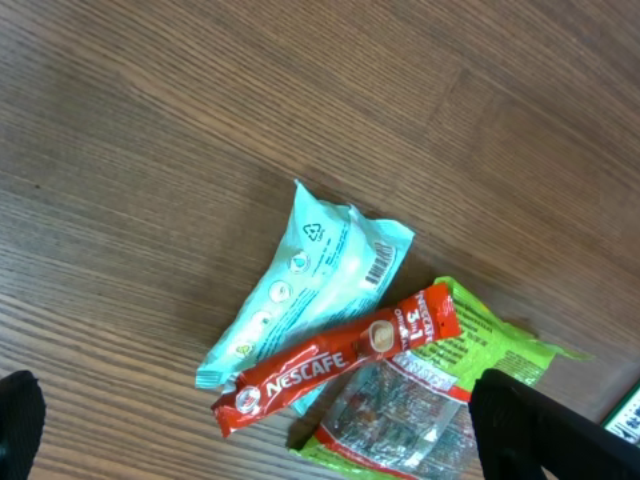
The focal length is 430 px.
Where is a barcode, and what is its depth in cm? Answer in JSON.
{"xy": [384, 251], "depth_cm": 24.1}
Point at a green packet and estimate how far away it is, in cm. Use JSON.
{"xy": [394, 434], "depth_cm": 28.9}
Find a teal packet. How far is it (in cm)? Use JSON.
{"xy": [322, 286], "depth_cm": 23.0}
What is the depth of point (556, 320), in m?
0.325
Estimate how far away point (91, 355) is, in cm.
24.7
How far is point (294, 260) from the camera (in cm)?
22.3
